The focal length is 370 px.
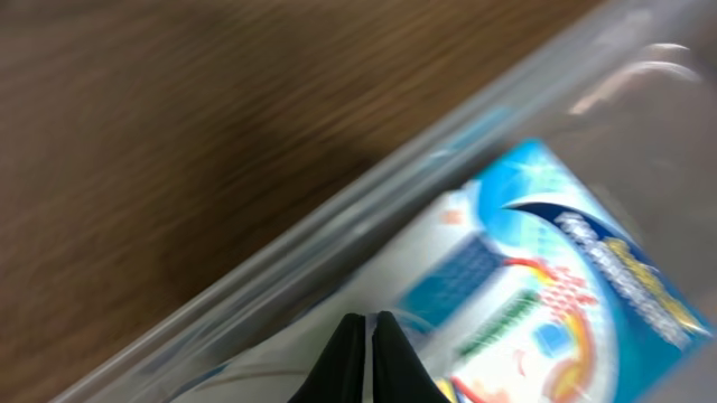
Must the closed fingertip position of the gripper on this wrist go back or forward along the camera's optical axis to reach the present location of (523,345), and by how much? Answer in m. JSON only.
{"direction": "forward", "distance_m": 0.039}

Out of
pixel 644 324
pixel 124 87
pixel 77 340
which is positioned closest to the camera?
pixel 644 324

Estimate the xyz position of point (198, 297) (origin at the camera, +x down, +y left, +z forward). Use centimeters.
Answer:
(4.4, 7.6, 16.9)

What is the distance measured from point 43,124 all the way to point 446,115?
0.207 metres

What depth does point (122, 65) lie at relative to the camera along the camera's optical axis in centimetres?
19.1

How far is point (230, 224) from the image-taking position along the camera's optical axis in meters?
0.176

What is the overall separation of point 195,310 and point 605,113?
22.8 cm

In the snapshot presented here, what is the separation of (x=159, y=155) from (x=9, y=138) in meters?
0.077

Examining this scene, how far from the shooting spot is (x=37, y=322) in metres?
0.166

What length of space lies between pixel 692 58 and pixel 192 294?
0.948 ft

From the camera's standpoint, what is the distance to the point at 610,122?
7.40 inches

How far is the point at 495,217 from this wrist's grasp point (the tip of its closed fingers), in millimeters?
74

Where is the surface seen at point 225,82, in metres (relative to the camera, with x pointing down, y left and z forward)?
(-0.063, 0.071, 0.190)

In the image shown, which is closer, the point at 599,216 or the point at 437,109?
the point at 599,216

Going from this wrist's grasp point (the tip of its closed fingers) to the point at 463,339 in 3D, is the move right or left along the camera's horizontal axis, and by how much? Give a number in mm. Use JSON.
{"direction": "right", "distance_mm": 38}

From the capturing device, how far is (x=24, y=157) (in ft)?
0.593

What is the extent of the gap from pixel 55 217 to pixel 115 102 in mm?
64

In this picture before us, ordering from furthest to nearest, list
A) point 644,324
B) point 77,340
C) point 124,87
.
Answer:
point 124,87 > point 77,340 > point 644,324

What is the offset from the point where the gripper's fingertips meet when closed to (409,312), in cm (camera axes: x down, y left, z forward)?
(0.6, -1.8, 3.4)

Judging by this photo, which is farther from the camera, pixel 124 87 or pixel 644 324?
pixel 124 87

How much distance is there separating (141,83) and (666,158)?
275mm

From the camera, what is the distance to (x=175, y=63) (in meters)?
0.192

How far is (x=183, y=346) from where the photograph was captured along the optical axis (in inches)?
6.47

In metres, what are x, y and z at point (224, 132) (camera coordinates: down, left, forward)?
(-0.035, 0.070, 0.185)

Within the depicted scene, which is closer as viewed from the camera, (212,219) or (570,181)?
(570,181)

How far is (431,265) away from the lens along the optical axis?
0.132 metres

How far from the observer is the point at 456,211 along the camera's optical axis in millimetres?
139
